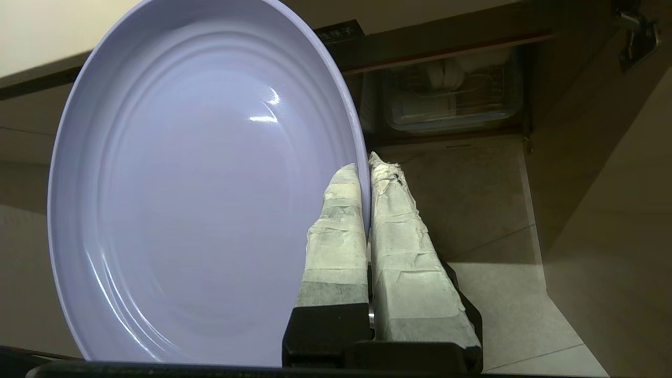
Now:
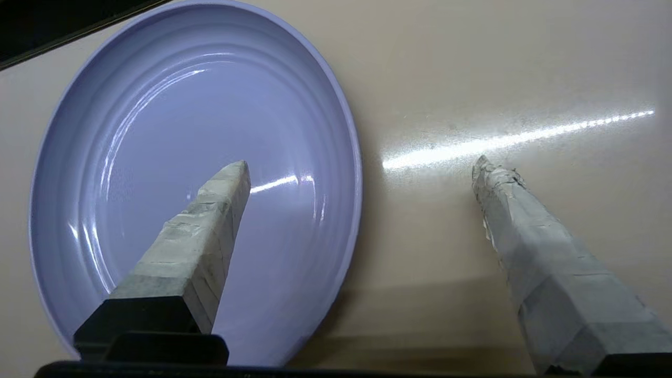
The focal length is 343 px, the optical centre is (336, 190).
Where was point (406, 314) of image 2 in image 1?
out of view
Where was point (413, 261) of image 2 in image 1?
out of view
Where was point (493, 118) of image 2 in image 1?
out of view
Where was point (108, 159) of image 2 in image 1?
out of view
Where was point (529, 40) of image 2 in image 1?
out of view
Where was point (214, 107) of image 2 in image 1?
out of view
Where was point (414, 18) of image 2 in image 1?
out of view
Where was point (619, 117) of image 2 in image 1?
out of view
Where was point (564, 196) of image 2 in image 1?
out of view
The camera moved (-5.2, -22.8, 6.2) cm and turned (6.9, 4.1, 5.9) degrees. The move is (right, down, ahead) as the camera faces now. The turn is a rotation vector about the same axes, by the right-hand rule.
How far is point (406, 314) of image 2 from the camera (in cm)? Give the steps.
In image 1: out of view, so can't triangulate
Depth by eye ≈ 15.3 cm
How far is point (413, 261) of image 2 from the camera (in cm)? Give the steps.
In image 1: out of view, so can't triangulate
Depth by eye ≈ 15.4 cm
